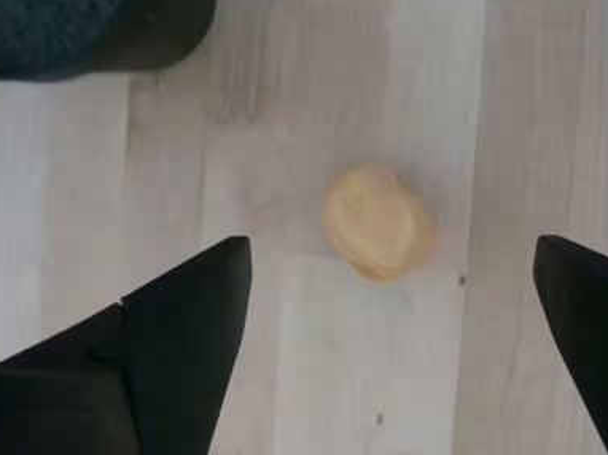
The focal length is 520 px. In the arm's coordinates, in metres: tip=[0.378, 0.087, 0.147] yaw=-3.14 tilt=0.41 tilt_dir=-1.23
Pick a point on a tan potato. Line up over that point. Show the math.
Tan potato: pixel (381, 229)
Spot straight below the gripper: (413, 227)
Gap right in the picture ~ -0.014 m
Gap up in the picture ~ -0.001 m
Picture right, in the arm's axes = (cos(yaw), sin(yaw)) = (cos(-3.14), sin(-3.14)) = (-1.000, -0.002)
Picture up, in the arm's axes = (-sin(yaw), cos(yaw)) = (0.002, -1.000)
Move = gap right * picture right + gap up * picture up = -0.014 * (-1.000, -0.002) + (-0.001) * (0.002, -1.000) = (0.014, 0.001) m
Goal = tip + move = (0.378, 0.087) + (0.014, 0.001) = (0.392, 0.088) m
Distance to move = sqrt(0.014**2 + 0.001**2) = 0.014 m
Lined up before moving (within 0.02 m)? 0.014 < 0.02, so yes
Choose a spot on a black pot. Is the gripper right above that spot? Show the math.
Black pot: pixel (153, 27)
Spot straight below the gripper: (413, 227)
Gap right in the picture ~ -0.102 m
Gap up in the picture ~ 0.081 m
Picture right, in the arm's axes = (cos(yaw), sin(yaw)) = (cos(-3.14), sin(-3.14)) = (-1.000, -0.002)
Picture up, in the arm's axes = (-sin(yaw), cos(yaw)) = (0.002, -1.000)
Move = gap right * picture right + gap up * picture up = -0.102 * (-1.000, -0.002) + 0.081 * (0.002, -1.000) = (0.102, -0.081) m
Goal = tip + move = (0.378, 0.087) + (0.102, -0.081) = (0.480, 0.006) m
Distance to move = sqrt(0.102**2 + (-0.081)**2) = 0.130 m
Lined up (within 0.02 m)? 0.130 >= 0.02, so no
